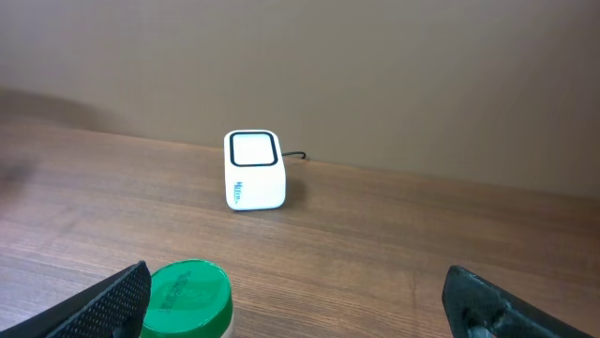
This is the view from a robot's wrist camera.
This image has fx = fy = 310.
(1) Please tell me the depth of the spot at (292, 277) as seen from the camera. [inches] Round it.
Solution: I'd estimate 14 in.
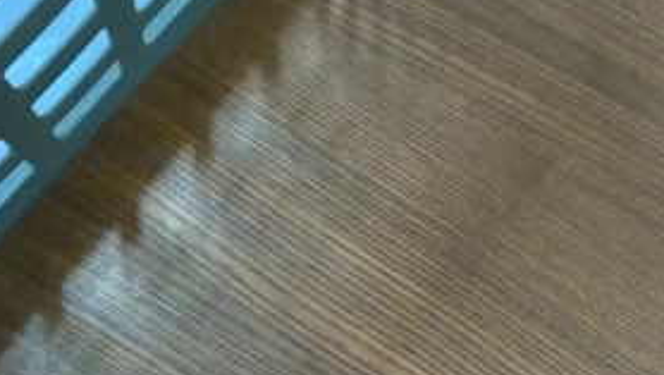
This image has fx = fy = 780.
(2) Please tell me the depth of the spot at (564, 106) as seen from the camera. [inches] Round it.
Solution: I'd estimate 11 in.
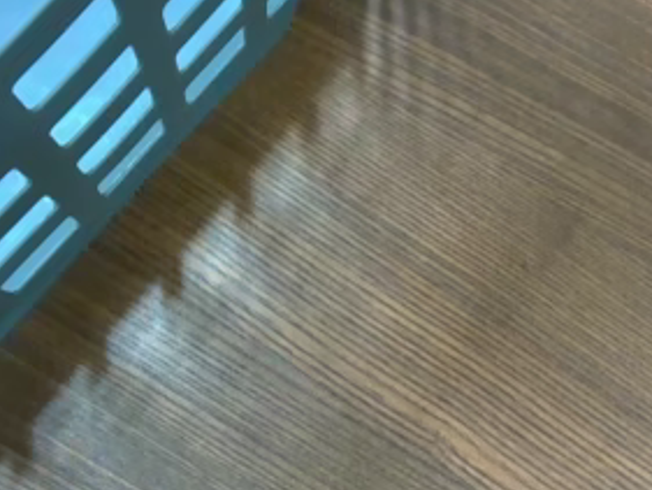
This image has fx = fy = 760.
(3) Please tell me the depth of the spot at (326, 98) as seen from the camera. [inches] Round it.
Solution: I'd estimate 11 in.
